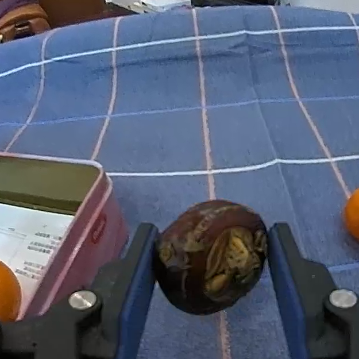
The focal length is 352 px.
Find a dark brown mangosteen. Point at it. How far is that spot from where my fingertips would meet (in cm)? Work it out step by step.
Where the fingertips would meet: at (212, 235), depth: about 13.1 cm
Dark brown mangosteen: at (211, 253), depth: about 9.9 cm
Ahead = object depth - fingertip depth = 9.9 - 13.1 = -3.2 cm
Right of the fingertips: about 0.0 cm
Down from the fingertips: about -0.3 cm
Total distance = sqrt(ahead^2 + right^2 + down^2) = sqrt((-3.2)^2 + 0.0^2 + (-0.3)^2) = 3.2 cm
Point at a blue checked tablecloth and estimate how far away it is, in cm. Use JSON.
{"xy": [280, 96], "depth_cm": 32.7}
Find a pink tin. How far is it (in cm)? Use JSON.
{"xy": [16, 164], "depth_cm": 19.9}
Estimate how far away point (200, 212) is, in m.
0.11
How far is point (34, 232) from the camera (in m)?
0.20
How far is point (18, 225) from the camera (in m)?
0.21
